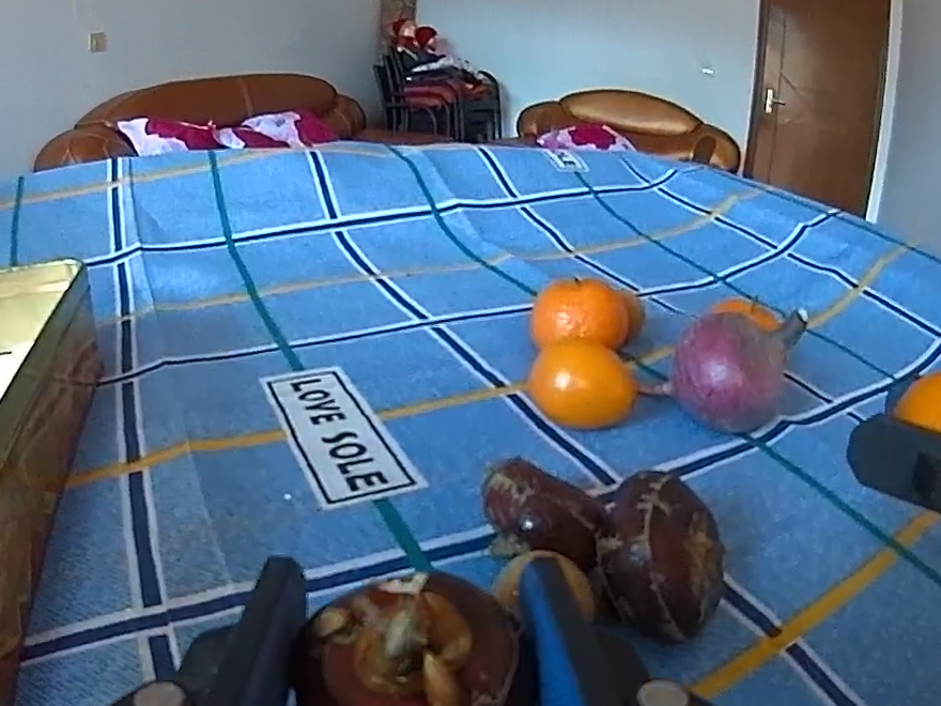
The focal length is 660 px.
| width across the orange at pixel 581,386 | 1.6 in |
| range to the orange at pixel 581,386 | 9.5 in |
